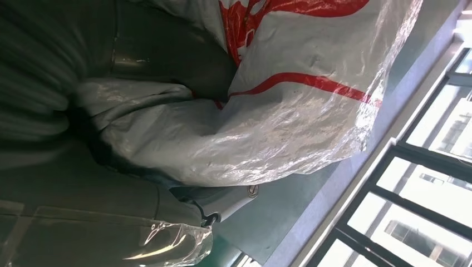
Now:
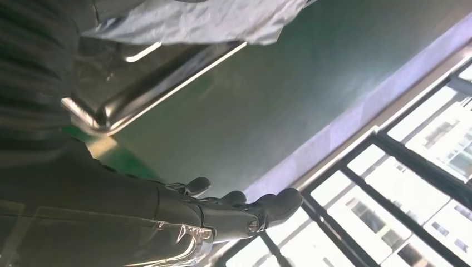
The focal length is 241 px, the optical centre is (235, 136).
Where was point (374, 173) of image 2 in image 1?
[407, 186]
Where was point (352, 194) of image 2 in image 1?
[390, 215]
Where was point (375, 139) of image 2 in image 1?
[396, 150]
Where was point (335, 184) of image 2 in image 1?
[369, 207]
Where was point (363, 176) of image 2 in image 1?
[396, 191]
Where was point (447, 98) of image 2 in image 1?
[452, 96]
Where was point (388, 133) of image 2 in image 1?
[407, 141]
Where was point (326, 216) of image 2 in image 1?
[371, 244]
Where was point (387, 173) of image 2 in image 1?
[420, 183]
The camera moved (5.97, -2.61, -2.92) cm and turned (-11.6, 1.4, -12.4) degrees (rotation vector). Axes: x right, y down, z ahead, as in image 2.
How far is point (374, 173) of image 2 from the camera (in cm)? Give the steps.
Match in image 1: (407, 186)
Lens distortion: small
With the camera's turn undone = (407, 186) rotated by (11.6, -1.4, 12.4) degrees = (384, 170)
Disparity in x = 384 − 374 = 10 px
Pixels from centre = 384 − 235 = 149 px
Depth = (focal length × move right − pixels from centre × move ahead) / disparity = (241 × 5.97 − 149 × (-2.92)) / 10 = (1438.77 − (-435.08)) / 10 = 1873.85 / 10 = 187.4 cm
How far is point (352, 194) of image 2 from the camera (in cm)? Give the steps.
Match in image 1: (390, 215)
Lens distortion: small
With the camera's turn undone = (390, 215) rotated by (11.6, -1.4, 12.4) degrees = (360, 191)
Disparity in x = 360 − 352 = 8 px, too small to triangulate
Depth ≈ 196.9 cm
